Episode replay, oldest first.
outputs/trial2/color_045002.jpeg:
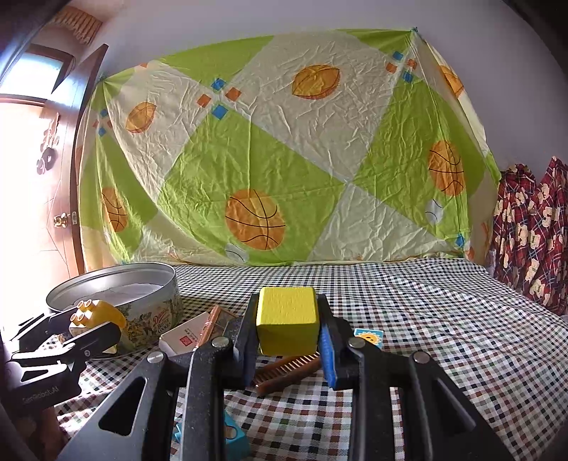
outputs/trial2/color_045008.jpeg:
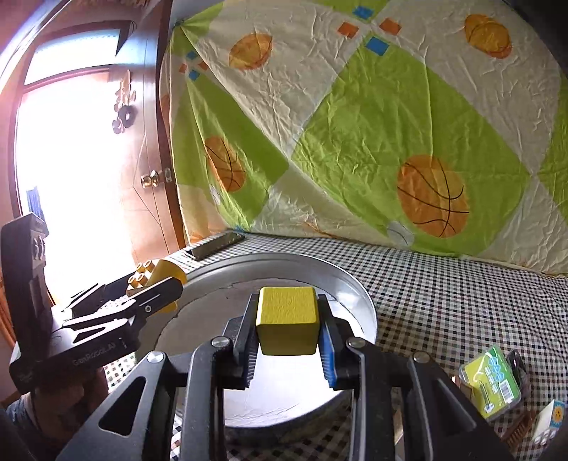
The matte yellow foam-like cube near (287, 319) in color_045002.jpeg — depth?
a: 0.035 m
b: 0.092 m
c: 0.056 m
b
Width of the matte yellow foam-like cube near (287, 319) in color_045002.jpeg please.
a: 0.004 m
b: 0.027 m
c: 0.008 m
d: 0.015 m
b
